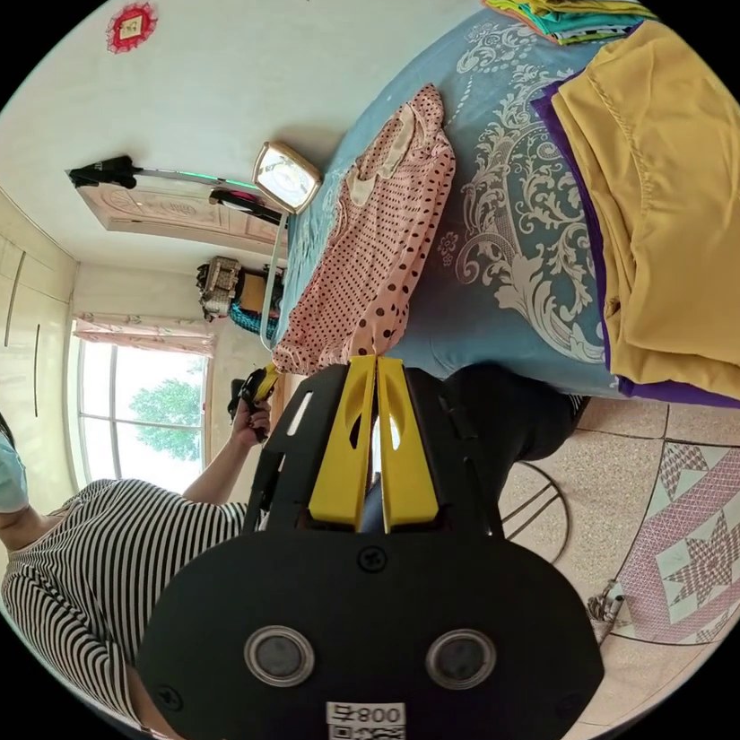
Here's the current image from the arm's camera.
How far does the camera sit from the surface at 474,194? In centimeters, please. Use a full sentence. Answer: The surface at 474,194 is at a depth of 28.2 cm.
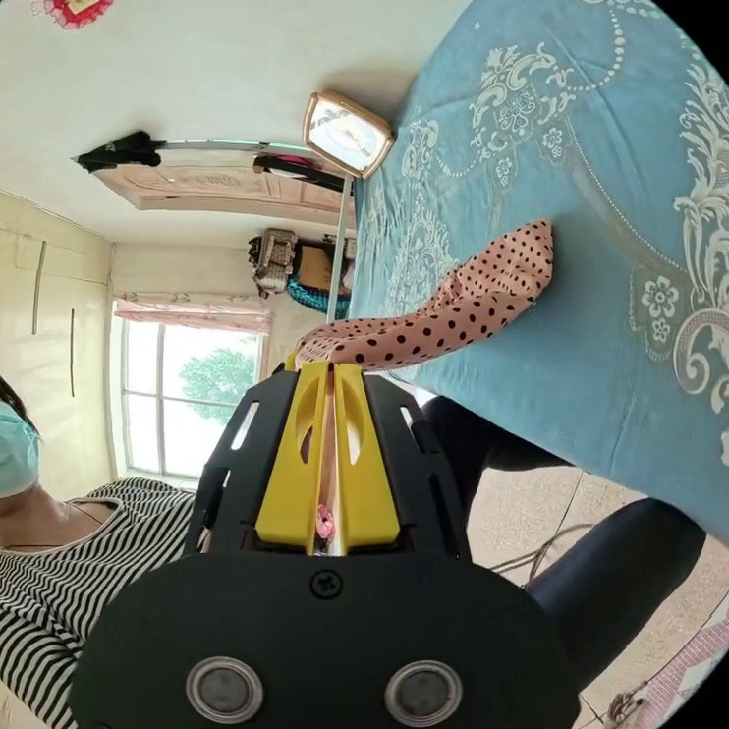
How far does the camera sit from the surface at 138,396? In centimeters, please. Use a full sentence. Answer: The surface at 138,396 is at a depth of 303.5 cm.
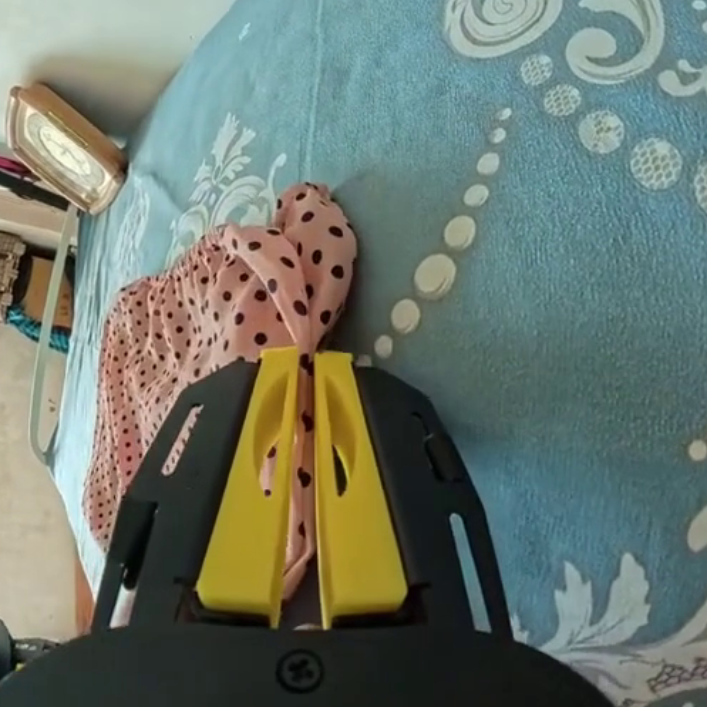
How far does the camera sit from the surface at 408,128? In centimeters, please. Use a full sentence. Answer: The surface at 408,128 is at a depth of 18.0 cm.
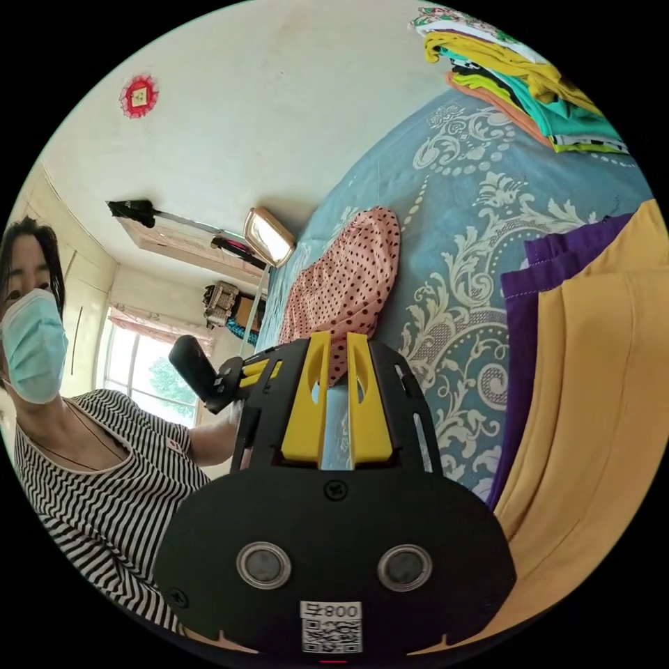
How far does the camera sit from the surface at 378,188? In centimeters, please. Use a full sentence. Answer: The surface at 378,188 is at a depth of 36.8 cm.
